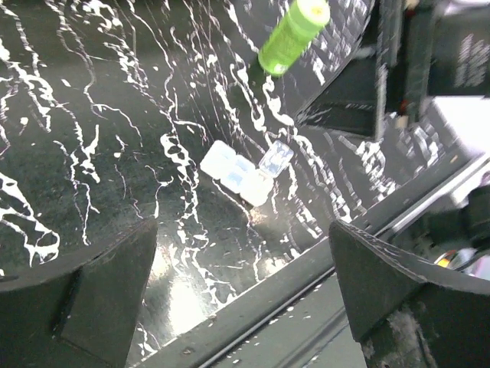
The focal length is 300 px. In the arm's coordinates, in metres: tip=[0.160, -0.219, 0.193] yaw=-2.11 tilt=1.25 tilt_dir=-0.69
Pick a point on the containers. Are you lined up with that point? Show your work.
Containers: pixel (238, 173)
Where the gripper would land if it went straight down: (169, 260)
Offset right in the picture ≈ 0.065 m
Offset up in the picture ≈ 0.100 m
Picture right, in the arm's axes = (cos(yaw), sin(yaw)) = (cos(-2.11), sin(-2.11)) = (-0.513, -0.858)
Picture up, in the arm's axes = (-sin(yaw), cos(yaw)) = (0.858, -0.513)
Move = offset right * picture right + offset up * picture up = 0.065 * (-0.513, -0.858) + 0.100 * (0.858, -0.513) = (0.052, -0.107) m
Goal = tip + move = (0.160, -0.219) + (0.052, -0.107) = (0.212, -0.326) m
Distance to move = sqrt(0.052^2 + (-0.107)^2) = 0.119 m
Lined up (within 0.02 m)? 0.119 >= 0.02, so no
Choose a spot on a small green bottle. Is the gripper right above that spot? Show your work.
Small green bottle: pixel (295, 35)
Where the gripper would land if it went straight down: (169, 260)
Offset right in the picture ≈ 0.116 m
Offset up in the picture ≈ 0.276 m
Picture right, in the arm's axes = (cos(yaw), sin(yaw)) = (cos(-2.11), sin(-2.11)) = (-0.513, -0.858)
Picture up, in the arm's axes = (-sin(yaw), cos(yaw)) = (0.858, -0.513)
Move = offset right * picture right + offset up * picture up = 0.116 * (-0.513, -0.858) + 0.276 * (0.858, -0.513) = (0.177, -0.241) m
Goal = tip + move = (0.160, -0.219) + (0.177, -0.241) = (0.337, -0.460) m
Distance to move = sqrt(0.177^2 + (-0.241)^2) = 0.299 m
Lined up (within 0.02 m)? 0.299 >= 0.02, so no
